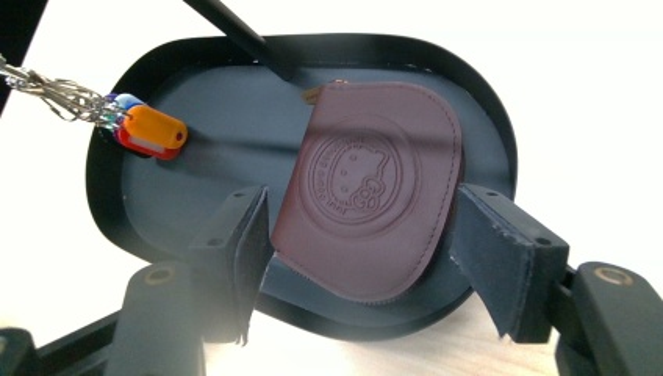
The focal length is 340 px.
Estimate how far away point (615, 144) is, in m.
0.15
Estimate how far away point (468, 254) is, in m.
0.10
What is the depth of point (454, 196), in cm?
15.2
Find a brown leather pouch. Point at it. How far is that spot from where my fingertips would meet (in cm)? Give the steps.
Where the fingertips would meet: pixel (357, 207), depth: about 11.2 cm
Brown leather pouch: pixel (366, 207), depth: about 16.3 cm
Forward = object depth - fingertip depth = 16.3 - 11.2 = 5.1 cm
Right of the fingertips: about 0.8 cm
Down from the fingertips: about 0.3 cm
Straight-line distance = sqrt(forward^2 + right^2 + down^2) = sqrt(5.1^2 + 0.8^2 + 0.3^2) = 5.2 cm
